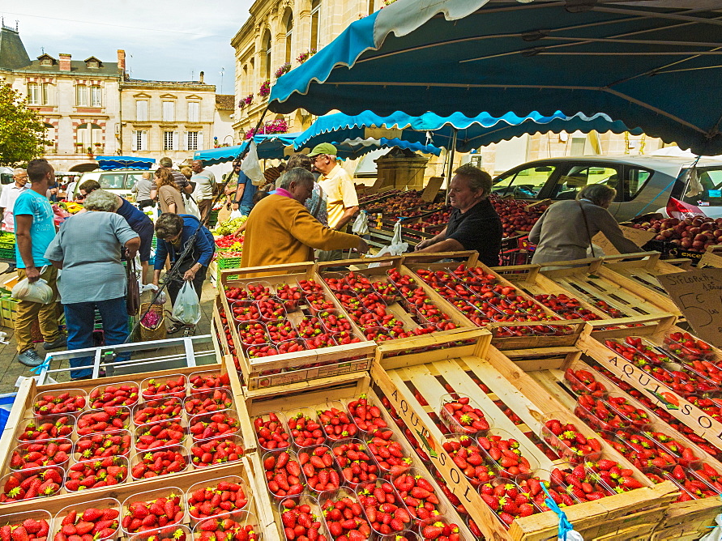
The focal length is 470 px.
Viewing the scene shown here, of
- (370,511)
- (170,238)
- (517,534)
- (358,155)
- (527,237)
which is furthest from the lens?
(358,155)

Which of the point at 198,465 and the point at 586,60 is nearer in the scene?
the point at 198,465

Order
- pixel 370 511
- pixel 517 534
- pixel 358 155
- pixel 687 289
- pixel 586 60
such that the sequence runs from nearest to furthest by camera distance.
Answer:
pixel 517 534 < pixel 370 511 < pixel 687 289 < pixel 586 60 < pixel 358 155

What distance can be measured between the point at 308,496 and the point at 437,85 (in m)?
4.12

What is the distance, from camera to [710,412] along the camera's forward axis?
84.1 inches

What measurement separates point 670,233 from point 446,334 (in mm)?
4288

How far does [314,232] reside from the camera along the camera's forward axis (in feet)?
11.5

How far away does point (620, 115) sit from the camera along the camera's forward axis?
526cm

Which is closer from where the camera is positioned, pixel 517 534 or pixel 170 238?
pixel 517 534

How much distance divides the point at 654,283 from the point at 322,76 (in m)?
3.01

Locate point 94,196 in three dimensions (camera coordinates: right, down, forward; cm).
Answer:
(-239, -67, 431)

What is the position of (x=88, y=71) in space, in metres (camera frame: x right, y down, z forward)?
(-31.61, -23.13, 55.80)

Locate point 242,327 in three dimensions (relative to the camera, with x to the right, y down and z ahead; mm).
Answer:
(-670, 325, 2696)

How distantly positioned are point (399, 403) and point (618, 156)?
785 cm

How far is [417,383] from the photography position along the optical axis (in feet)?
7.73

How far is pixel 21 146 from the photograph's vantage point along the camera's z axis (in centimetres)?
3177

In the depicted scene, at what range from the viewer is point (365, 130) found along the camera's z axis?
405 inches

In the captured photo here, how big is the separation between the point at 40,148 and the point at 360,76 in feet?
128

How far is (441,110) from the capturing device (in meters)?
5.48

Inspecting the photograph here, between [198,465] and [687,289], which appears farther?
[687,289]

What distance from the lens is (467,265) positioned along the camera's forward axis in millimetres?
3764

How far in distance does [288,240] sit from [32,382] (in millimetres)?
1866

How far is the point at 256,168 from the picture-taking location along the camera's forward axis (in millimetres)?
7680
